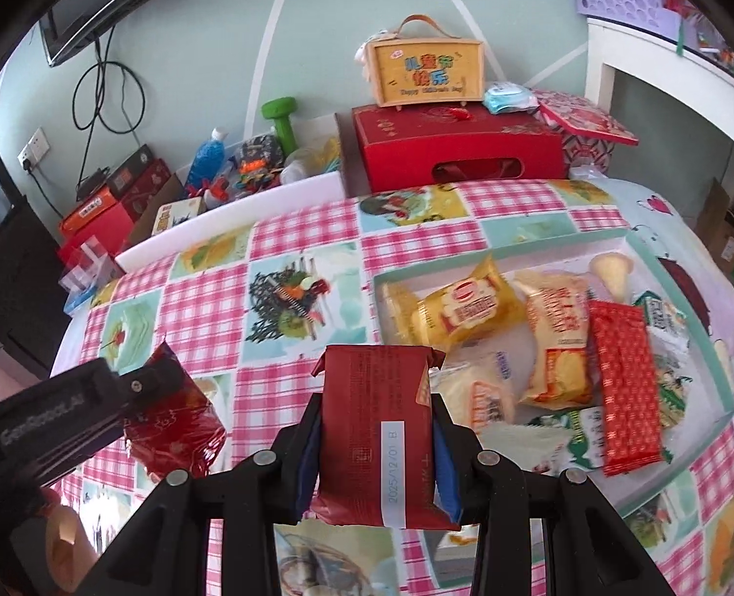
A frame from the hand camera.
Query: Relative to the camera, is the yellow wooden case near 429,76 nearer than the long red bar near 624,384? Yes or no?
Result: No
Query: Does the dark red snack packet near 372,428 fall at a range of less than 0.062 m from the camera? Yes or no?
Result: No
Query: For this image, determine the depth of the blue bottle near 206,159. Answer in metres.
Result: Close to 0.511 m.
